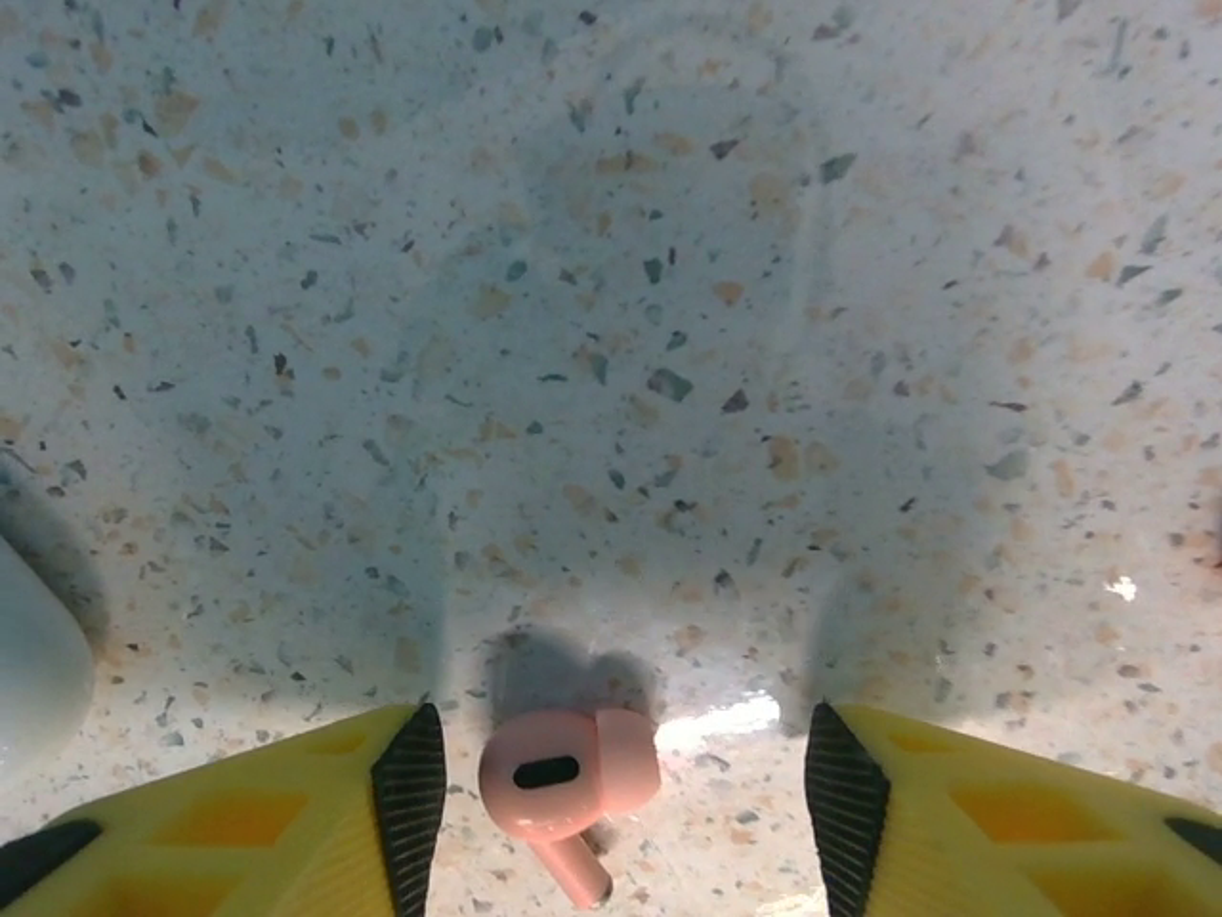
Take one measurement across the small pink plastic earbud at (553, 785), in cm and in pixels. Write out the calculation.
True size ~ 1.7 cm
Edge pixels: (483, 752), (613, 813)
Size in pixels = sqrt((613 - 483)**2 + (813 - 752)**2) = 144 px
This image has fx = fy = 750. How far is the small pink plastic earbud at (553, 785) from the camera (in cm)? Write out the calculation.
Depth = focal length * true size / size in pixels = 750 * 1.7 / 144 = 8.9 cm
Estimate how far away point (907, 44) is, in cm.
7.2
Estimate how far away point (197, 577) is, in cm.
9.5
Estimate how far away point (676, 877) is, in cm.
10.7
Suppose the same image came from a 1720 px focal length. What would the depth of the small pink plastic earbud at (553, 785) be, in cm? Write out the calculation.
Depth = focal length * true size / size in pixels = 1720 * 1.7 / 144 = 20.3 cm
